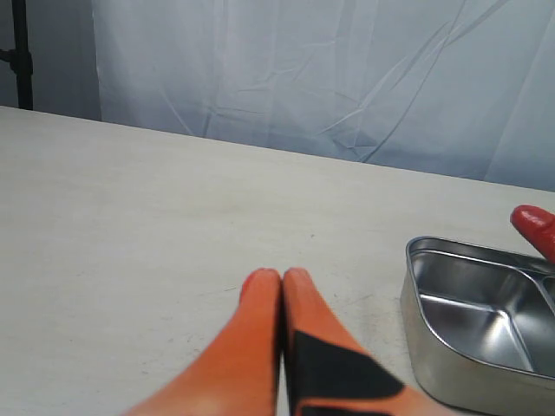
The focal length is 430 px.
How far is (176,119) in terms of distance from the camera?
29.73 inches

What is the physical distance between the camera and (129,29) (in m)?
0.691

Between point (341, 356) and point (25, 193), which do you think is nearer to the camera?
point (341, 356)

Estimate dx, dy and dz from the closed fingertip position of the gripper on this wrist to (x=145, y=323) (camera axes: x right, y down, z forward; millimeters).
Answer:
(-107, 77, 228)

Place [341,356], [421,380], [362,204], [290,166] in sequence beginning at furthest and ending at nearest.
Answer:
[290,166]
[362,204]
[421,380]
[341,356]

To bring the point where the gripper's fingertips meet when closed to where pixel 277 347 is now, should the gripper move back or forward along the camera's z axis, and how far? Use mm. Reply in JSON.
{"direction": "back", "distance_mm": 27}

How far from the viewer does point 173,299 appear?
0.375m

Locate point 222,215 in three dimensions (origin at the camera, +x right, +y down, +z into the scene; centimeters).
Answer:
(-6.3, 3.1, 50.1)

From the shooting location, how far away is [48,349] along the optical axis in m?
0.313

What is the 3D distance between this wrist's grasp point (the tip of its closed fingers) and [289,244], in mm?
355

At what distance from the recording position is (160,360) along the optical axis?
1.050 feet

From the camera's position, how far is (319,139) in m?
0.759

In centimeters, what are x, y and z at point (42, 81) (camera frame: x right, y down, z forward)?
(-43.3, -20.0, 79.9)

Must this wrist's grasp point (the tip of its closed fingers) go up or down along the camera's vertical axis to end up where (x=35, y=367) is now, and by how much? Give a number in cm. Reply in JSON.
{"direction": "down", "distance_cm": 9.2}

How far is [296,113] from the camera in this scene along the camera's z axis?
0.736 metres

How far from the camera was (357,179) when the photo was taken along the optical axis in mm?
648

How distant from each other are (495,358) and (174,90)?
598mm

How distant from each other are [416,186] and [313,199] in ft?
0.630

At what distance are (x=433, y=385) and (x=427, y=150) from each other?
1.672ft

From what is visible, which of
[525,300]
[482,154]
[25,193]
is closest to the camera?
[525,300]

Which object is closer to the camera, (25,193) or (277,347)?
(277,347)

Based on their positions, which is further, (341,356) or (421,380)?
(421,380)

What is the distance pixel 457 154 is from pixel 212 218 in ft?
1.605

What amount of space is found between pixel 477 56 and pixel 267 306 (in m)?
0.709

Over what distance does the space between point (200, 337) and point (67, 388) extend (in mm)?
98

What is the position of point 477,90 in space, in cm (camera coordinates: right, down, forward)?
(33.0, -16.1, 70.7)

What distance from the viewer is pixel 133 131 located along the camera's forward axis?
0.662 metres
